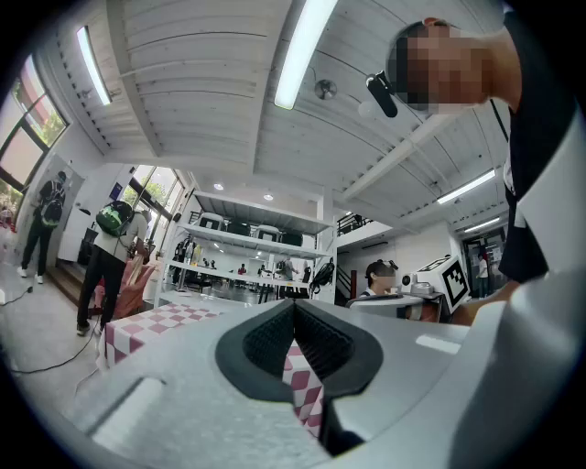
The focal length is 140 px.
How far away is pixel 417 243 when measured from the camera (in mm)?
3527

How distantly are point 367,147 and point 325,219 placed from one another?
1386 millimetres

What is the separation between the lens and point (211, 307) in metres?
1.210

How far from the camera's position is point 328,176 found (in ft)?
8.189

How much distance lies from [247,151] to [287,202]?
313.7 cm

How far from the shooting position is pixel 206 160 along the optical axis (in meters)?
2.142

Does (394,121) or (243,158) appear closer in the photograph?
(394,121)

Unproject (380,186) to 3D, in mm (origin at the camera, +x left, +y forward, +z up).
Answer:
(-1777, 2473, 931)

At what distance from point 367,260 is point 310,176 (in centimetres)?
440.0

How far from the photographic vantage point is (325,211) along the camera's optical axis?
2529 millimetres

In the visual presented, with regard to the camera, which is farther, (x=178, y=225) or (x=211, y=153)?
(x=211, y=153)

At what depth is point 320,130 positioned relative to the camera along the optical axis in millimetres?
1647

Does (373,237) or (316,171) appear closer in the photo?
(316,171)

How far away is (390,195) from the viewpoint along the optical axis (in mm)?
2664

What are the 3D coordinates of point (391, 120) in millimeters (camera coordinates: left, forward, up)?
(-1275, 1270, 1454)

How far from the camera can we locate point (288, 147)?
1.996 meters

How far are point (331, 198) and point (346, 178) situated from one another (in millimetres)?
491
